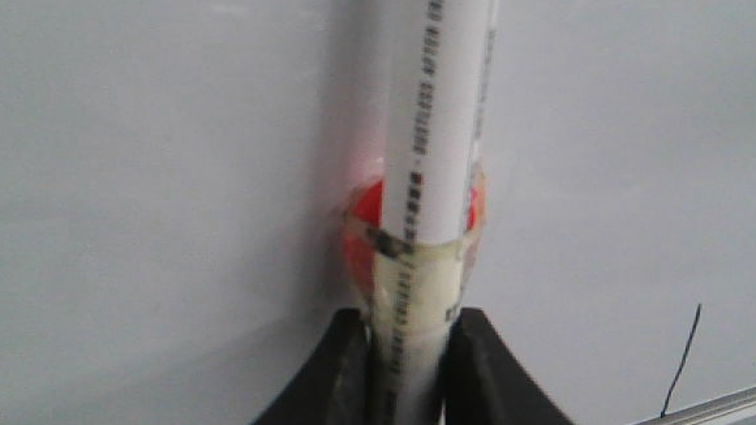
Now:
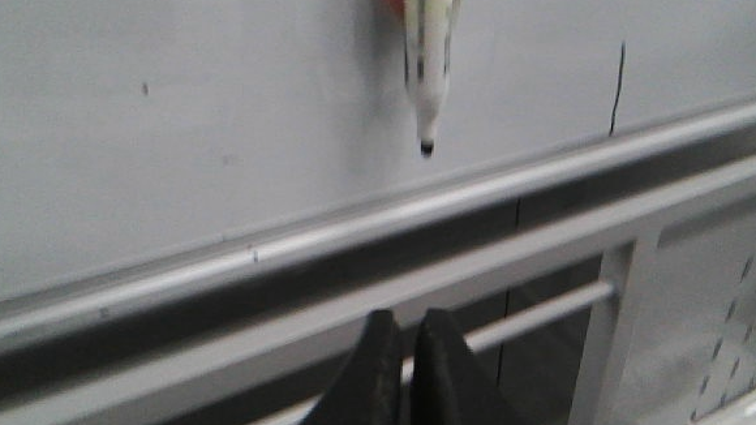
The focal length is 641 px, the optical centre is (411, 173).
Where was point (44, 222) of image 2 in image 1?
out of view
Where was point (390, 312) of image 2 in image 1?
on the gripper
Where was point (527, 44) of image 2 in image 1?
[560, 313]
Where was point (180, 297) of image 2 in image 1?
out of view
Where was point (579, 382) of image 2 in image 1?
out of view
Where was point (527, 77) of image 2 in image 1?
[553, 355]
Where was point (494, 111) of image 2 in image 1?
hidden
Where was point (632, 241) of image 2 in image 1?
out of view
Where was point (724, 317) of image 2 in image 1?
out of view
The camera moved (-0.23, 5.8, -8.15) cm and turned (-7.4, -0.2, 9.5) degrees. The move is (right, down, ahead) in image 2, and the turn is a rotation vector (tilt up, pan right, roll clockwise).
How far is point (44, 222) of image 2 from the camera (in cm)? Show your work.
In image 1: out of view, so can't triangulate
Depth by eye ≈ 19.0 cm
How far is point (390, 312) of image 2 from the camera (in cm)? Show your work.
In image 1: it moves with the camera, so can't triangulate
Depth by eye ≈ 11.0 cm
